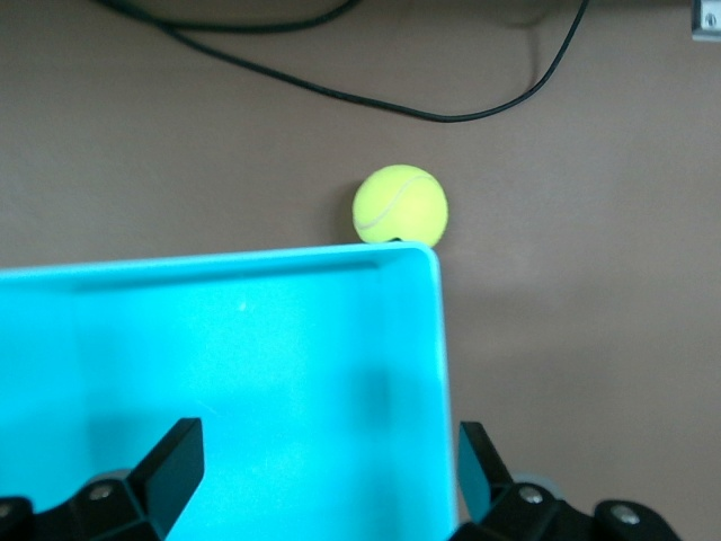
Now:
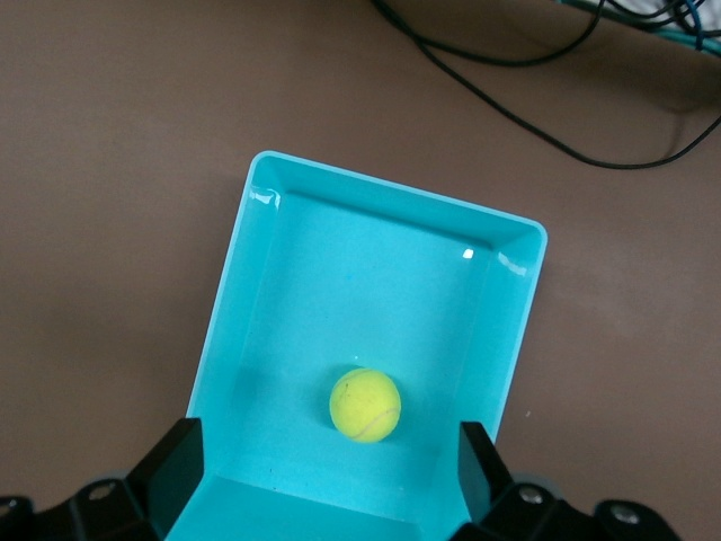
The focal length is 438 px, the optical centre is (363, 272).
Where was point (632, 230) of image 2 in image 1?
[524, 185]
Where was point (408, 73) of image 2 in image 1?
[171, 78]
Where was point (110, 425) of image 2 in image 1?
out of view
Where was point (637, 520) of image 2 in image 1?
on the gripper
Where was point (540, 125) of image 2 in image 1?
[372, 93]
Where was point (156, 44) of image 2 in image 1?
out of view
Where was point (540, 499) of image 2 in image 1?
on the gripper
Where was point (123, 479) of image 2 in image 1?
on the gripper
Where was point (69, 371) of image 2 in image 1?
out of view
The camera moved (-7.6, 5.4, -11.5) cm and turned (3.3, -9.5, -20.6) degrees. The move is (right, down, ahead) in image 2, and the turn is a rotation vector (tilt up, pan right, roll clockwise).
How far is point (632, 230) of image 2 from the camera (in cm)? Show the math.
Same point in image 1: (524, 185)
Lens distortion: small
Without the rotation = (524, 185) rotated by (-3.3, 9.5, 20.6) degrees = (628, 285)
Shift in y = 285 - 230 = 55 px
Pixels from centre = 285 - 272 = 13 px
Depth = (focal length * move down - pixels from centre * move ahead) / shift = (438 * 5.4 - 13 * (-11.5)) / 55 = (2365.2 - (-149.5)) / 55 = 2514.7 / 55 = 45.7 cm
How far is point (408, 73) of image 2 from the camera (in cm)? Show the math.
Same point in image 1: (171, 78)
Lens distortion: small
Without the rotation = (171, 78) rotated by (-3.3, 9.5, 20.6) degrees = (324, 76)
Shift in x = 324 - 408 = -84 px
Pixels from centre = 324 - 363 = -39 px
Depth = (focal length * move right - pixels from centre * move ahead) / shift = (438 * (-7.6) - (-39) * (-11.5)) / (-84) = (-3328.8 - 448.5) / (-84) = -3777.3 / (-84) = 45.0 cm
